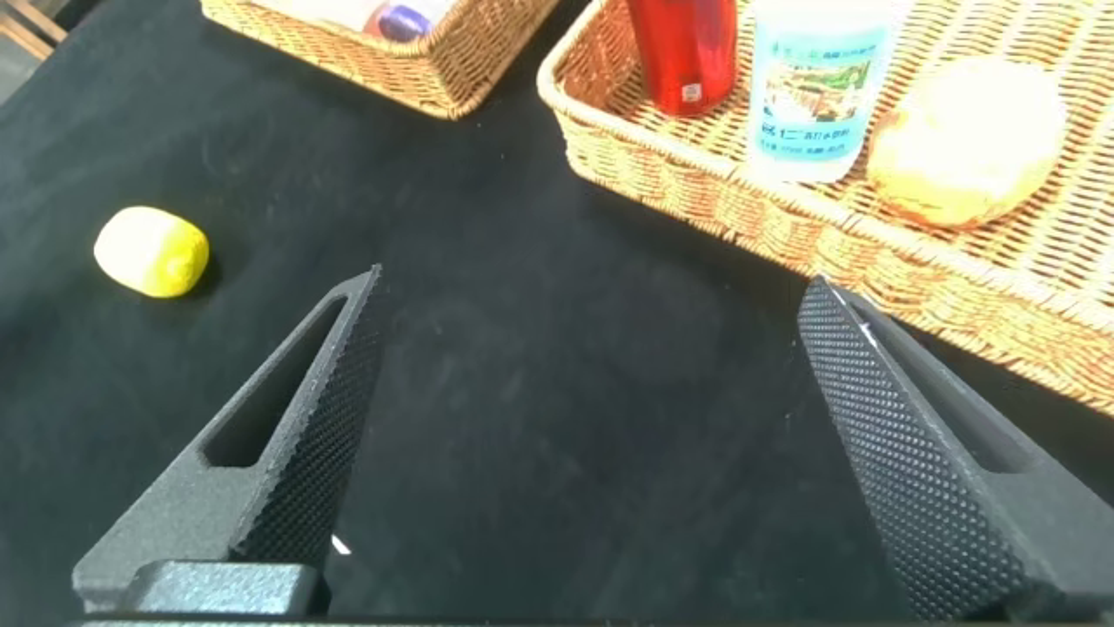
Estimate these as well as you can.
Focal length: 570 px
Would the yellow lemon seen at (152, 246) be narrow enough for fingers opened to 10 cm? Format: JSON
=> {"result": true}
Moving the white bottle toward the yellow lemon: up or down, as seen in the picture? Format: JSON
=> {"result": "down"}
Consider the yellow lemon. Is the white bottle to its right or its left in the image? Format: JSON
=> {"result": "right"}
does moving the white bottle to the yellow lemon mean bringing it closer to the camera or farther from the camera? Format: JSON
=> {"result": "farther"}
